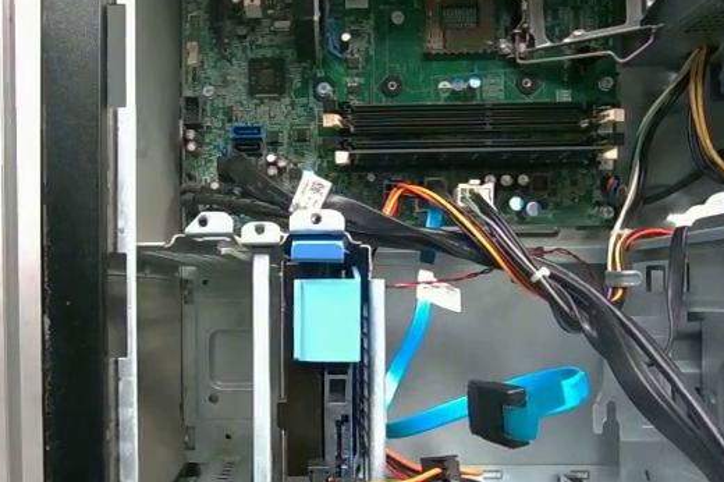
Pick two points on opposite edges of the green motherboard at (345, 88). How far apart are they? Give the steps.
Physical span ~ 24.3 cm
Opposite edges: (184, 88), (616, 88)
Span in pixels = 616 - 184 = 432 px
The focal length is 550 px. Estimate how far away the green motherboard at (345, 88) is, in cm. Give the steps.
Distance = focal length * physical span / span in pixels = 550 * 24.3 / 432 = 30.9 cm
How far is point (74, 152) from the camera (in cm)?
16.2
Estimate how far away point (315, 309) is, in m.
0.17
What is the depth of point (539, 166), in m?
0.30
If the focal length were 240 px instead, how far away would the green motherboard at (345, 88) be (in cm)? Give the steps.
Distance = focal length * physical span / span in pixels = 240 * 24.3 / 432 = 13.5 cm
